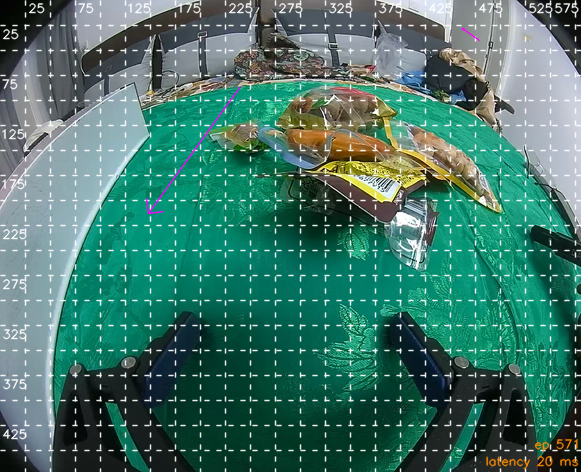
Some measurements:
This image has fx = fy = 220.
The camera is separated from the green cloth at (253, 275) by 130 mm.
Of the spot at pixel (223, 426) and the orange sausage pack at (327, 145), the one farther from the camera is the orange sausage pack at (327, 145).
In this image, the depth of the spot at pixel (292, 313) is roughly 117 mm.
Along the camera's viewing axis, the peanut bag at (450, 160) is 165 mm out.
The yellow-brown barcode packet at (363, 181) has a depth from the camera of 88 mm.
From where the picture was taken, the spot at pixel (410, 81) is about 856 mm away.
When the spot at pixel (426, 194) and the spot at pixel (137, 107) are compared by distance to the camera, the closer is the spot at pixel (426, 194).
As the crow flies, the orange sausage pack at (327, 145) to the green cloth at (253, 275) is 89 mm.
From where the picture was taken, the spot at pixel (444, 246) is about 141 mm away.
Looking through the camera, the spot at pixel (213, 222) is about 156 mm away.
